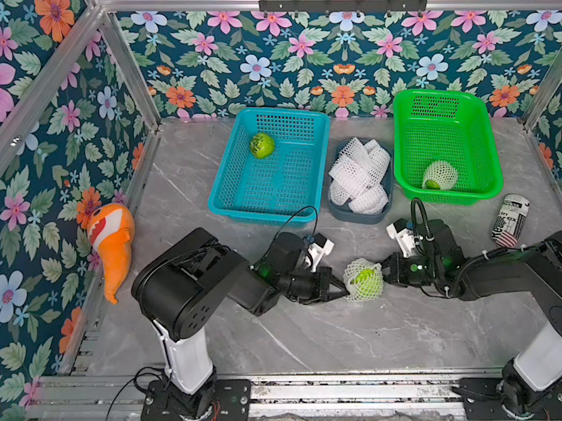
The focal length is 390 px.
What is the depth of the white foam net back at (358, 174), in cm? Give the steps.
Real size ≈ 19.7 cm
Edge pixels: (357, 210), (359, 138)
Size in pixels = √((359 − 357)² + (210 − 138)²) = 72 px
Distance = focal length × real size ÷ size in pixels = 390 × 19.7 ÷ 72 = 106.7 cm
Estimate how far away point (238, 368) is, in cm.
79.7
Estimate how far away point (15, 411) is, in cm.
72.2
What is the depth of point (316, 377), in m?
0.786
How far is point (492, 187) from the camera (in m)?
0.974
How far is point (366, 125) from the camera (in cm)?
122.0
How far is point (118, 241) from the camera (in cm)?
88.1
